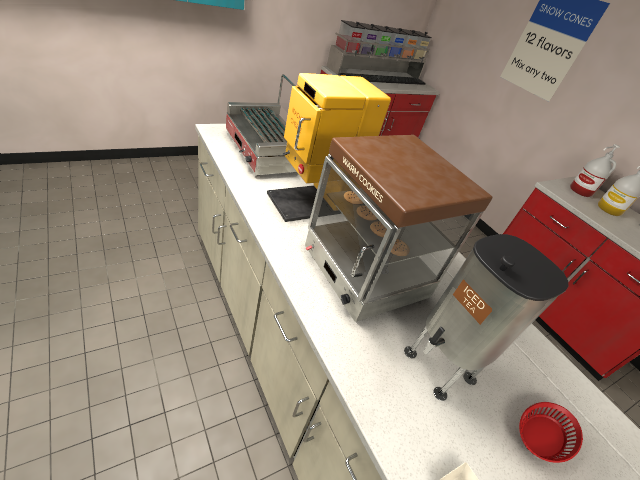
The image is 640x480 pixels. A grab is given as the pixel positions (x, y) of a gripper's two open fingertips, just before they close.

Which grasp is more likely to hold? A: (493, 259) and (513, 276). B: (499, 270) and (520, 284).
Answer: A

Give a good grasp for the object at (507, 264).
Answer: [[493, 261], [513, 273]]

